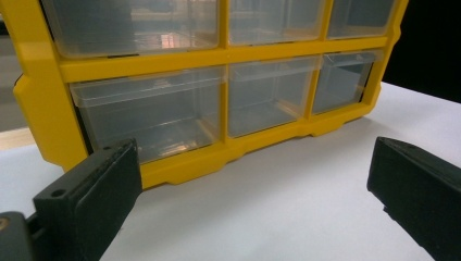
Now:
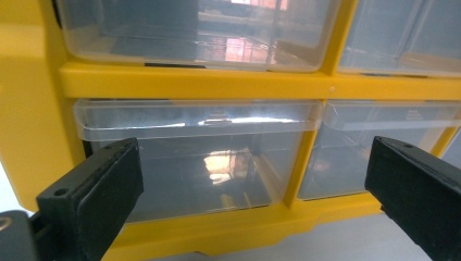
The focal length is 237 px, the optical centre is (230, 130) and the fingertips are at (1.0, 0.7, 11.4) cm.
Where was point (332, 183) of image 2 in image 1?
[250, 122]
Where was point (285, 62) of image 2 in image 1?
[200, 45]
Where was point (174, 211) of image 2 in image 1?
[146, 158]
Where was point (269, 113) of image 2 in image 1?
[194, 76]
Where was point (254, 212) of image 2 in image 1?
[202, 150]
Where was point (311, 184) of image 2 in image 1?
[235, 124]
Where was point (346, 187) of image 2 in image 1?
[261, 124]
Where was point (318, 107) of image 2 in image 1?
[223, 69]
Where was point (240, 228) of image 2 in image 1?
[193, 160]
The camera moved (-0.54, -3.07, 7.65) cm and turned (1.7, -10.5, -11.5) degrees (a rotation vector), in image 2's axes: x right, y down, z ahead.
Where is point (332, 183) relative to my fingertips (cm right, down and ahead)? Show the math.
In image 1: (250, 122)
Lens distortion: small
Corrected for the turn = (250, 122) rotated by (-1.7, 10.5, 11.5) degrees = (295, 138)
Parallax in y = 138 - 183 = -45 px
Pixels from centre = 138 - 130 = 8 px
Depth = (focal length * move down - pixels from centre * move ahead) / parallax = (237 * (-3.07) - 8 * 7.65) / (-45) = (-727.59 - 61.2) / (-45) = -788.79 / (-45) = 17.5 cm
Right of the camera = (x - centre x) * depth / focal length = (332 - 230) * 17.5 / 237 = 7.5 cm
Down from the camera = (y - centre y) * depth / focal length = (183 - 130) * 17.5 / 237 = 3.9 cm
Offset = (right, down, depth) - fingertips = (7.5, 3.9, 17.5) - (1.0, 0.7, 11.4) = (6.5, 3.2, 6.1) cm
Would closing now pinch that exact spot? no
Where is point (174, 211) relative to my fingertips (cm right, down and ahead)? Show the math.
In image 1: (146, 158)
Lens distortion: small
Corrected for the turn = (146, 158) rotated by (-1.7, 10.5, 11.5) degrees = (188, 151)
Parallax in y = 151 - 211 = -60 px
Pixels from centre = 151 - 130 = 21 px
Depth = (focal length * move down - pixels from centre * move ahead) / parallax = (237 * (-3.07) - 21 * 7.65) / (-60) = (-727.59 - 160.65) / (-60) = -888.24 / (-60) = 14.8 cm
Right of the camera = (x - centre x) * depth / focal length = (174 - 230) * 14.8 / 237 = -3.5 cm
Down from the camera = (y - centre y) * depth / focal length = (211 - 130) * 14.8 / 237 = 5.1 cm
Offset = (right, down, depth) - fingertips = (-3.5, 5.1, 14.8) - (1.0, 0.7, 11.4) = (-4.5, 4.4, 3.4) cm
Would closing now pinch that exact spot? no
